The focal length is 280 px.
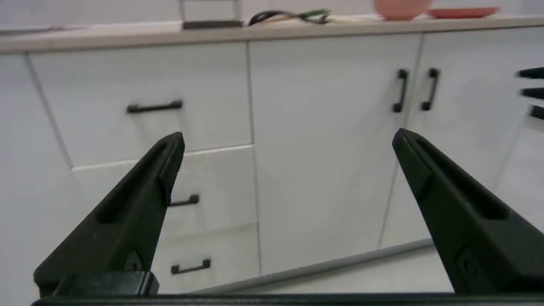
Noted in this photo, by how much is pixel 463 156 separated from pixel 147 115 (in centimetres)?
85.6

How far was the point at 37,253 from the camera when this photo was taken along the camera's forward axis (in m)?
0.609

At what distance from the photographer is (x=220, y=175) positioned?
64.2 centimetres

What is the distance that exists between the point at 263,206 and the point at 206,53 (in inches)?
15.15

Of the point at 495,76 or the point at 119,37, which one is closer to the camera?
the point at 119,37

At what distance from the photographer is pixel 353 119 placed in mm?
668

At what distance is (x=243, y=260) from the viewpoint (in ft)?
2.552

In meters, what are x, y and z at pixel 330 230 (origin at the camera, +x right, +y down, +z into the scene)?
(0.177, 0.213, 0.813)

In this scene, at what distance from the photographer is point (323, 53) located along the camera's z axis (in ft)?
1.897

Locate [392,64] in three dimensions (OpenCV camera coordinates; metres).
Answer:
(0.279, -0.212, 0.629)

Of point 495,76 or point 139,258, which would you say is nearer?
point 139,258

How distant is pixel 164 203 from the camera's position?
112 mm

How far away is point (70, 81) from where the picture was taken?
50.0 centimetres

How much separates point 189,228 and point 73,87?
385 mm

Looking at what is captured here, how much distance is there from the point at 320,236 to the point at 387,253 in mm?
347

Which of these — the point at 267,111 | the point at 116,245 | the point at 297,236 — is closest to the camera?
the point at 116,245

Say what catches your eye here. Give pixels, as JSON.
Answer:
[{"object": "bowl", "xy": [399, 8]}]

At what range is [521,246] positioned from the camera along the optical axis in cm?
7.5
